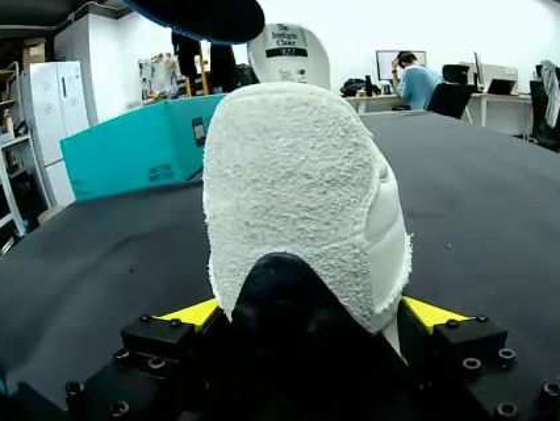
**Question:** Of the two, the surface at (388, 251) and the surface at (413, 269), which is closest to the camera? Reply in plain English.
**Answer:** Going with the surface at (388, 251).

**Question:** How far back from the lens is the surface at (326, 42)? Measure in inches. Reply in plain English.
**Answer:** Approximately 105.3 inches.

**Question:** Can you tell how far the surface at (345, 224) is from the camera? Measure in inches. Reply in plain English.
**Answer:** Close to 2.9 inches.

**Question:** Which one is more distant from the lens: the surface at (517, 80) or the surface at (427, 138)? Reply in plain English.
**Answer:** I'd go with the surface at (517, 80).

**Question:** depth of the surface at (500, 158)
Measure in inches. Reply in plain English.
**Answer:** That's 12.5 inches.

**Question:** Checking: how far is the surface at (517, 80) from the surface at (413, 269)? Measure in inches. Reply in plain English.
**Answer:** Best guess: 162.6 inches.

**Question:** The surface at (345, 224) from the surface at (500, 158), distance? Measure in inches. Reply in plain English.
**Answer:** About 15.9 inches apart.

